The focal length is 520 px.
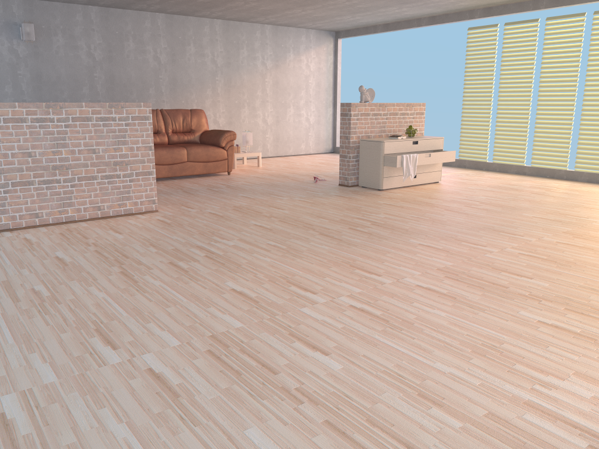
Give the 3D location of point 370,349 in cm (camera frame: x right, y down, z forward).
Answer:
(31, 55, 229)

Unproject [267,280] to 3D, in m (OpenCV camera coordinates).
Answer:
(-0.19, 0.34, 3.16)

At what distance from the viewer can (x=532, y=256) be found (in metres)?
3.66

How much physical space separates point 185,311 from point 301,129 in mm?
8236

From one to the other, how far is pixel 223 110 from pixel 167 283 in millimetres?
6785

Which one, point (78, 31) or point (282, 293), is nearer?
point (282, 293)

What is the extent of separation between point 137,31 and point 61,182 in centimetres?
460

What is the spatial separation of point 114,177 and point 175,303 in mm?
2435

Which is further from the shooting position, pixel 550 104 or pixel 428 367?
pixel 550 104

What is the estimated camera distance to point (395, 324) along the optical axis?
254 centimetres

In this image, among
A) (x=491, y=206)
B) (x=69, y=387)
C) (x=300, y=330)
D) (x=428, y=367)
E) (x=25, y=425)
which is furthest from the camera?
(x=491, y=206)

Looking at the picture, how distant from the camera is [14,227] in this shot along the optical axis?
4.40 m

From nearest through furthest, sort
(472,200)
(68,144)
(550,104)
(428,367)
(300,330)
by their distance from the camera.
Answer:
(428,367)
(300,330)
(68,144)
(472,200)
(550,104)

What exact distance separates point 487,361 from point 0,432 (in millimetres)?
1840

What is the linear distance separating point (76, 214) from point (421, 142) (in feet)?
13.8

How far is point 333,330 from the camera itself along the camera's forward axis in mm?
2479

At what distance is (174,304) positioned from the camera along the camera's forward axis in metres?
2.79

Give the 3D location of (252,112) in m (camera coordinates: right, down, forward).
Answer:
(-0.89, -2.11, 9.79)

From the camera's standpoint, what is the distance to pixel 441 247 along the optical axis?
3911 millimetres

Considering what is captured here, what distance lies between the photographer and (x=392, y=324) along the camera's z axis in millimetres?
2540

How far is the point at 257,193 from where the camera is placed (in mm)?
6180

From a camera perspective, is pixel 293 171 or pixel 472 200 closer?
pixel 472 200

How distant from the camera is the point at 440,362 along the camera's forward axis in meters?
2.17
